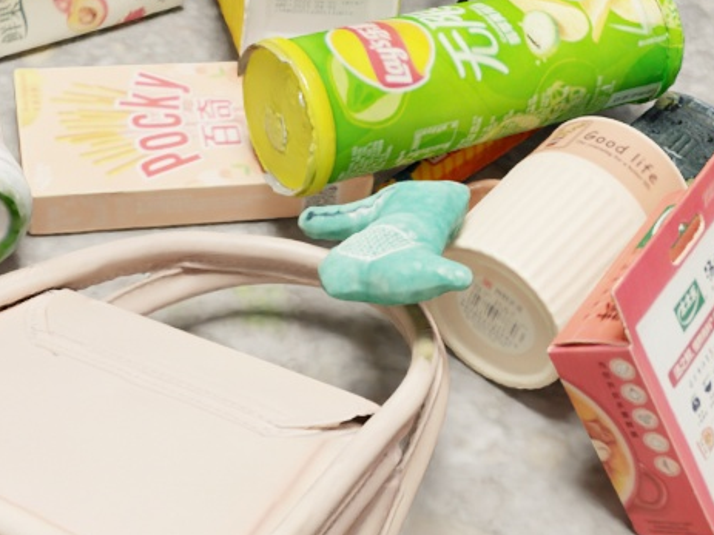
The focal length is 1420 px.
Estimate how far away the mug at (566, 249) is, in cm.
64.6
